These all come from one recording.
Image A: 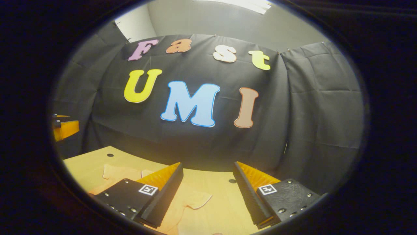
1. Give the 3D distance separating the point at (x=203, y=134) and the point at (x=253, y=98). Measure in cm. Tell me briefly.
My estimate is 43.3 cm.
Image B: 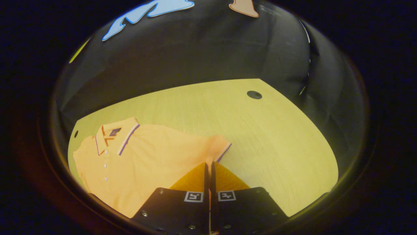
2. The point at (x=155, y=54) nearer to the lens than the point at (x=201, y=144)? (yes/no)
No.
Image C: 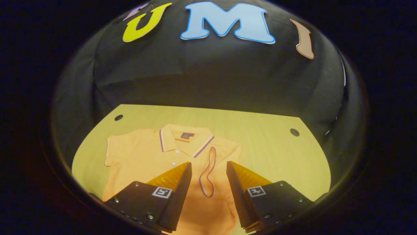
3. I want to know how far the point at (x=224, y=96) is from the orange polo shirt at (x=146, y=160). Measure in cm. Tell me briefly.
~38.9 cm
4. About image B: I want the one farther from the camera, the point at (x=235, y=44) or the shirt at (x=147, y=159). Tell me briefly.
The point at (x=235, y=44), I'd say.
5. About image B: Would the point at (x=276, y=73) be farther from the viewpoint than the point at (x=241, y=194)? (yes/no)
Yes.
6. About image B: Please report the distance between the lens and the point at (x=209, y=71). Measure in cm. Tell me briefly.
Its depth is about 34.9 cm.
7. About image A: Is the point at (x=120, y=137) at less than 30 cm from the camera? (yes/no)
No.
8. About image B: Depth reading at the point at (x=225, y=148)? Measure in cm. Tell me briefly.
About 16.8 cm.
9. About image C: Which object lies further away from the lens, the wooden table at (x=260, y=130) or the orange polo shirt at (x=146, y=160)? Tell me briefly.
Probably the wooden table.
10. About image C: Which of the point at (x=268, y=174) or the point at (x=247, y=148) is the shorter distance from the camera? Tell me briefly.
The point at (x=268, y=174) is closest.
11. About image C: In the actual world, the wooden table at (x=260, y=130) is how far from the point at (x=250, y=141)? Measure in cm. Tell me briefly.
I get 8.7 cm.
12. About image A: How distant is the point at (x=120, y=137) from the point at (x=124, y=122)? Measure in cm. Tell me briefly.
Close to 15.1 cm.
